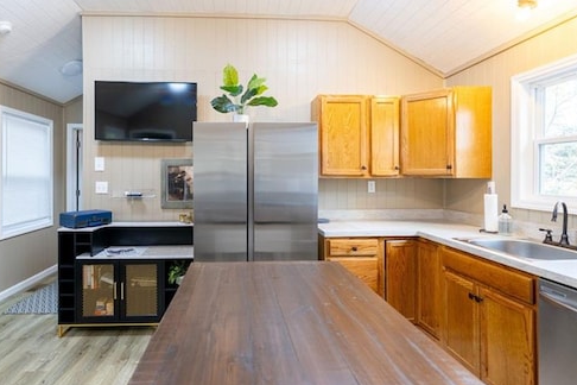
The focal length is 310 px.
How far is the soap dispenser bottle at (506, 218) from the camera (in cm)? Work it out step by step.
Edge pixels: (505, 204), (505, 233)
True span ≈ 23.5 cm
Span in the image = 233 − 204 = 29 px
Distance from the camera = focal length × true span ÷ span in the image = 310 × 23.5 ÷ 29 = 251.2 cm
